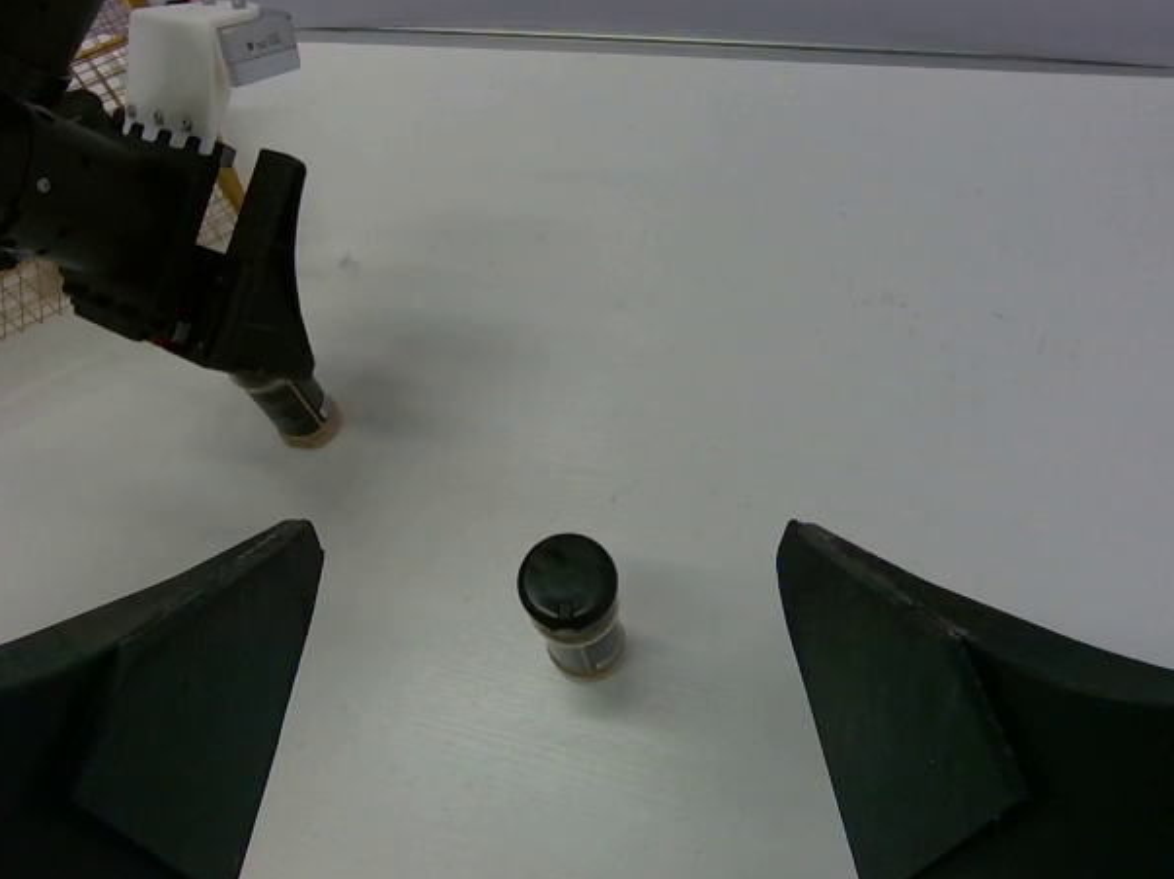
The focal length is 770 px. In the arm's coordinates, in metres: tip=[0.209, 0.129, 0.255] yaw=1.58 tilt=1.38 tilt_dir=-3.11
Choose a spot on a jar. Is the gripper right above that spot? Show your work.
Jar: pixel (570, 603)
Spot straight below the gripper: (614, 737)
Gap right in the picture ≈ -0.011 m
Gap up in the picture ≈ 0.036 m
Picture right, in the arm's axes = (cos(yaw), sin(yaw)) = (cos(1.58), sin(1.58)) = (-0.009, 1.000)
Picture up, in the arm's axes = (-sin(yaw), cos(yaw)) = (-1.000, -0.009)
Move = gap right × picture right + gap up × picture up = -0.011 × (-0.009, 1.000) + 0.036 × (-1.000, -0.009) = (-0.036, -0.011) m
New position = tip + move = (0.209, 0.129) + (-0.036, -0.011) = (0.173, 0.118) m
Length of the move = √((-0.036)² + (-0.011)²) = 0.038 m
Lined up (within 0.02 m)? 0.038 ≥ 0.02, so no
